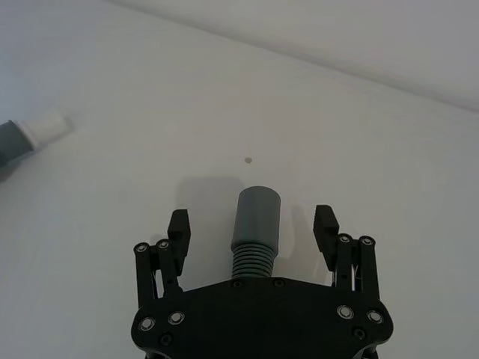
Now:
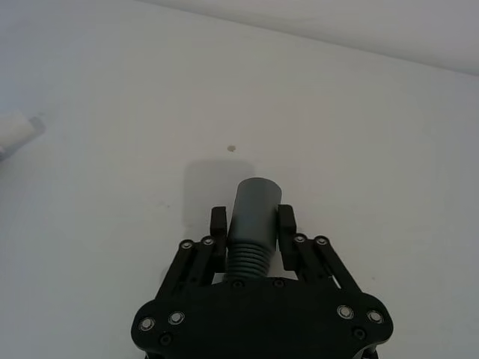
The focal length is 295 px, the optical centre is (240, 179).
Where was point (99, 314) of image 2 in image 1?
[133, 298]
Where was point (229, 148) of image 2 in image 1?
[246, 160]
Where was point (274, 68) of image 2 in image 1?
[289, 95]
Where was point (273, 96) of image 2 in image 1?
[288, 119]
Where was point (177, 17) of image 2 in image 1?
[204, 48]
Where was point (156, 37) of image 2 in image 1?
[185, 64]
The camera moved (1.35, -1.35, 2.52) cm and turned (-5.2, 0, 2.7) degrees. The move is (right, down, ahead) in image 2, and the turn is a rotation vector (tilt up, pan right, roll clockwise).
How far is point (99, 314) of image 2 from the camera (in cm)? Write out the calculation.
In image 1: (133, 298)
Lens distortion: small
Without the rotation = (133, 298) rotated by (5.2, 0, -2.7) degrees = (141, 273)
Disparity in x = 141 − 99 = 42 px
Pixels from centre = 141 − 240 = -99 px
Depth = (focal length × move right − pixels from centre × move ahead) / disparity = (295 × 1.35 − (-99) × 2.52) / 42 = (398.25 − (-249.48)) / 42 = 647.73 / 42 = 15.4 cm
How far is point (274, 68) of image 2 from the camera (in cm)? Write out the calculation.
In image 1: (289, 95)
Lens distortion: small
Without the rotation = (289, 95) rotated by (5.2, 0, -2.7) degrees = (286, 63)
Disparity in x = 286 − 274 = 12 px
Pixels from centre = 286 − 240 = 46 px
Depth = (focal length × move right − pixels from centre × move ahead) / disparity = (295 × 1.35 − 46 × 2.52) / 12 = (398.25 − 115.92) / 12 = 282.33 / 12 = 23.5 cm
